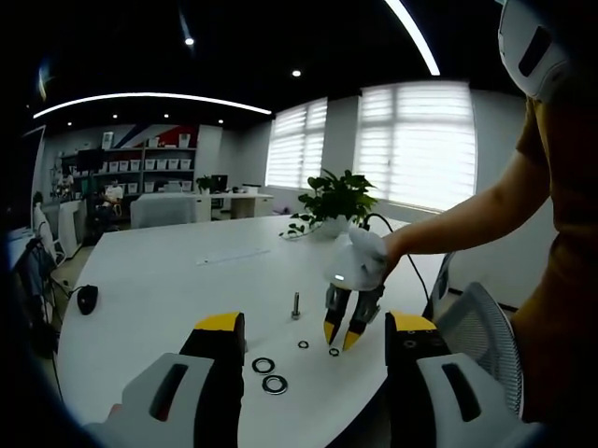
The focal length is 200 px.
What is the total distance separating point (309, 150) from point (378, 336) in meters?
3.698

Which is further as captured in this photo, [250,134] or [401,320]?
[250,134]

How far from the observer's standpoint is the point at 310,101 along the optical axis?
341.6 cm

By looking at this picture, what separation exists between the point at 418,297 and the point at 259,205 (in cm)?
309.6

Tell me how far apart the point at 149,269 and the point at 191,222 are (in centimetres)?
70.4

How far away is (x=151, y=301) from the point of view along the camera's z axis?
0.322 metres

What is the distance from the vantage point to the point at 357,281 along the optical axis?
0.714 ft

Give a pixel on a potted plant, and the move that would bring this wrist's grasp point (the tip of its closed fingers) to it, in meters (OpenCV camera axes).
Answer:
(335, 202), offset (0.135, -0.204, 0.904)

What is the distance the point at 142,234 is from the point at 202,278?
60.1cm

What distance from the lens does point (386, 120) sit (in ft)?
7.899

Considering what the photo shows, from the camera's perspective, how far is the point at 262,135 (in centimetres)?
461.8

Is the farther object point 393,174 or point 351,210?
point 393,174

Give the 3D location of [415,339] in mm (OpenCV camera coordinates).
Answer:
(51, 53, 75)

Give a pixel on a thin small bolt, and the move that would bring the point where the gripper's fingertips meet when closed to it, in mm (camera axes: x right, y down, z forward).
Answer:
(295,305), offset (-31, 94, 262)

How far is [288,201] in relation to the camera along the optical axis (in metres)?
3.991

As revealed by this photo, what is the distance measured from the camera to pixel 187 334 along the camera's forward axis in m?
0.271

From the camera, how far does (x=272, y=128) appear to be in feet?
14.239

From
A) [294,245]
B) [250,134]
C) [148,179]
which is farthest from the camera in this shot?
[250,134]

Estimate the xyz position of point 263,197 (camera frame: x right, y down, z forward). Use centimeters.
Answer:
(-79.2, -55.8, 329.2)
